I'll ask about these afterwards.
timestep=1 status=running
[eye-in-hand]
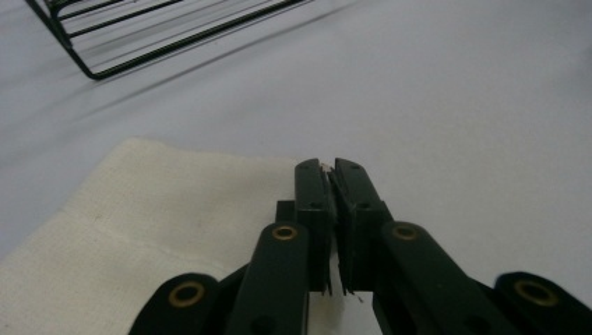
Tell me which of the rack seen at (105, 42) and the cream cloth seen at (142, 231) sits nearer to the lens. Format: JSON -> {"answer": "cream cloth"}
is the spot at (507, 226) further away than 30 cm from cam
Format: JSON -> {"answer": false}
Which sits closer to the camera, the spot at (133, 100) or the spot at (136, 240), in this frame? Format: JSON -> {"answer": "spot at (136, 240)"}
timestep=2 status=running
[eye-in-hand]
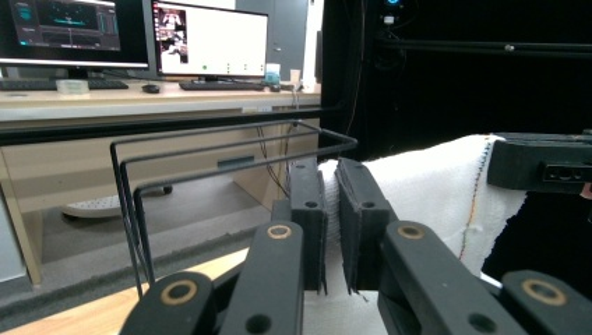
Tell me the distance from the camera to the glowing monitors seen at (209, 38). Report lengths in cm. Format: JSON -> {"answer_cm": 158.8}
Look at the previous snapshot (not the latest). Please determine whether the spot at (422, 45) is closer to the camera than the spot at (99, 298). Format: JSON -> {"answer": false}
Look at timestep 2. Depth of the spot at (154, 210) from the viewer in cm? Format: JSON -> {"answer_cm": 177.3}
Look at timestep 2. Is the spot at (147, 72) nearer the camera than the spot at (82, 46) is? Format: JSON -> {"answer": false}
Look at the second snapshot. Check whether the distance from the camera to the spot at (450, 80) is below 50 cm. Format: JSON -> {"answer": false}
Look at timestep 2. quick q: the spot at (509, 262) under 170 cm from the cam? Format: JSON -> {"answer": true}
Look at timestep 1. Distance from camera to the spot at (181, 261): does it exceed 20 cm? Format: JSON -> {"answer": false}
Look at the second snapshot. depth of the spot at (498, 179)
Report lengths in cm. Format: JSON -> {"answer_cm": 14.5}
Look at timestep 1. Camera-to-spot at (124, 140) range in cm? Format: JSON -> {"answer_cm": 17.2}
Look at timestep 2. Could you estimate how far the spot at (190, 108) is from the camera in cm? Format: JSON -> {"answer_cm": 131.0}
